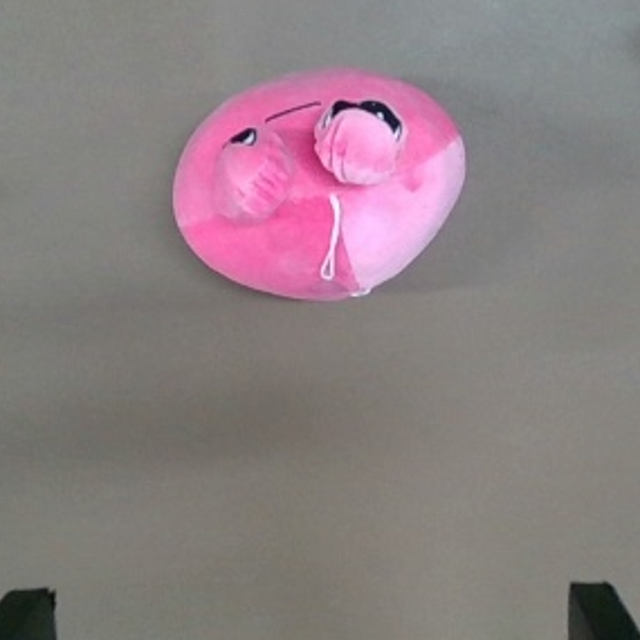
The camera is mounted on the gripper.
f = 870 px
1. For a 12cm opening, is the pink toy at (324, 178) narrow enough? (yes/no)
no
